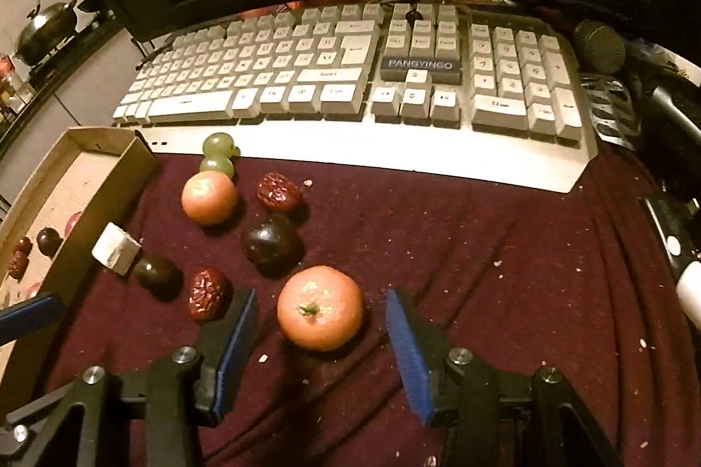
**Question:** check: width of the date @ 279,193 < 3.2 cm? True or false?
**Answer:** True.

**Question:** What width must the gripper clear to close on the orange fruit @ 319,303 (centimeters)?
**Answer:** Approximately 4 cm.

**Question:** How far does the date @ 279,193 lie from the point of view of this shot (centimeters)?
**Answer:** Approximately 17 cm.

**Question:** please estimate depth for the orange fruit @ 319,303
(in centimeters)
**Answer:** Approximately 12 cm.

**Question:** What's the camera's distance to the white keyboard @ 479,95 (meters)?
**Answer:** Approximately 0.16 m.

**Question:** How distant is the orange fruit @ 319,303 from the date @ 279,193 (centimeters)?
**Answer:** Approximately 7 cm.

